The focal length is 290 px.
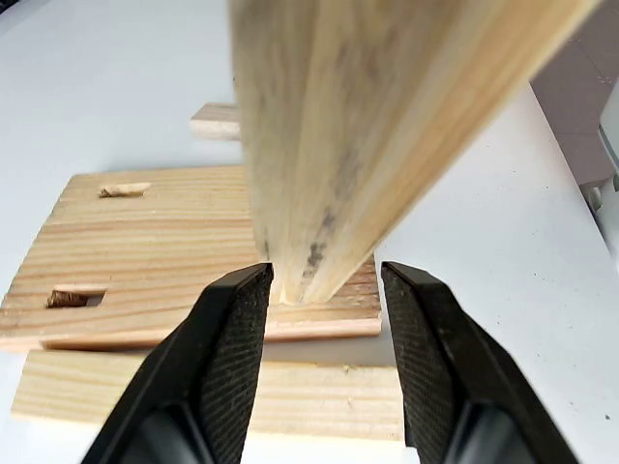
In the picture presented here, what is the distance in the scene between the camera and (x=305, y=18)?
55 mm

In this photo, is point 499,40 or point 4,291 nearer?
point 499,40

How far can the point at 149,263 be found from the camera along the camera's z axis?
0.188 m

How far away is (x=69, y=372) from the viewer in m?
0.170

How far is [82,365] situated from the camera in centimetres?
17.1

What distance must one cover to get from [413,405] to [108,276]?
194mm

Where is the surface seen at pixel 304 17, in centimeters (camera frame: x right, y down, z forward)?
(-0.3, -4.4, 5.5)

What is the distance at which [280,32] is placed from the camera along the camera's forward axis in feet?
0.204

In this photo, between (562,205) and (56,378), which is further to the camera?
(562,205)

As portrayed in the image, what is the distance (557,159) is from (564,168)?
0.043ft

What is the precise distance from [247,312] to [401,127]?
0.059m

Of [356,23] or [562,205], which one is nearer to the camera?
[356,23]

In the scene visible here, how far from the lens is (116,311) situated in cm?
17.4

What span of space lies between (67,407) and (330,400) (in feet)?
0.486

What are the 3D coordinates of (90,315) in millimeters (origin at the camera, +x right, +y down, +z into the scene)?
(-135, 39, 174)

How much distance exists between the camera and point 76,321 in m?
0.174

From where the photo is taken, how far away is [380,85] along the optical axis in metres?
0.060

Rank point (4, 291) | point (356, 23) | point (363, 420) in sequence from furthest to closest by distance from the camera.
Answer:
point (4, 291)
point (363, 420)
point (356, 23)

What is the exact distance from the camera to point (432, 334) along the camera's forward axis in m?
0.062

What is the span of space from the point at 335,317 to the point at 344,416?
5.0cm

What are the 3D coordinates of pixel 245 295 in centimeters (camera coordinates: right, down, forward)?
(-1.9, 1.2, 7.5)

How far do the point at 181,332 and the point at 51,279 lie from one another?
0.190m

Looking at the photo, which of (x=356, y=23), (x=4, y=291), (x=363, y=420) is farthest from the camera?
(x=4, y=291)
